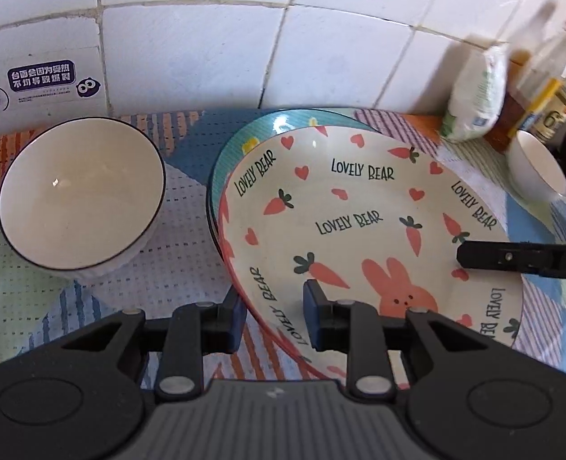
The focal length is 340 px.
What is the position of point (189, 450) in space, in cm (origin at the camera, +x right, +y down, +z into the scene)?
(-1.5, 3.7, 4.6)

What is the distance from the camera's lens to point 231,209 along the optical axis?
164 mm

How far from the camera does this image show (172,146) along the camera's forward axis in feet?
0.907

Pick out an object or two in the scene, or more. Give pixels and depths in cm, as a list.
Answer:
- carrot plate (359, 219): 20.6 cm

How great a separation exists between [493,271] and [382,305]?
0.263 feet

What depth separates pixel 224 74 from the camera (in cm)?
28.0

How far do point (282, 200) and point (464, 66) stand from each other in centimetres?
35.2

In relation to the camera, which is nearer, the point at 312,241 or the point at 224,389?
the point at 224,389

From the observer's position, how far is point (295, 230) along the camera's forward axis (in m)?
0.187

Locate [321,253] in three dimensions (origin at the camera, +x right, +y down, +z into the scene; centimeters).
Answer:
(2.1, 1.3, 18.4)

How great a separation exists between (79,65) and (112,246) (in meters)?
0.153

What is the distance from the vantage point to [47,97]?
0.726 ft

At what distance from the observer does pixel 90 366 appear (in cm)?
6.1

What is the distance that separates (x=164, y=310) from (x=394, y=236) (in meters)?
0.160

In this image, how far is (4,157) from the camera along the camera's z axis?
21.7 cm

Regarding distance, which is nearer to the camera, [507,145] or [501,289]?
[501,289]

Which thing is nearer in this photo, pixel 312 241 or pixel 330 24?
pixel 312 241

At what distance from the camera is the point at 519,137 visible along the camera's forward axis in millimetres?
391
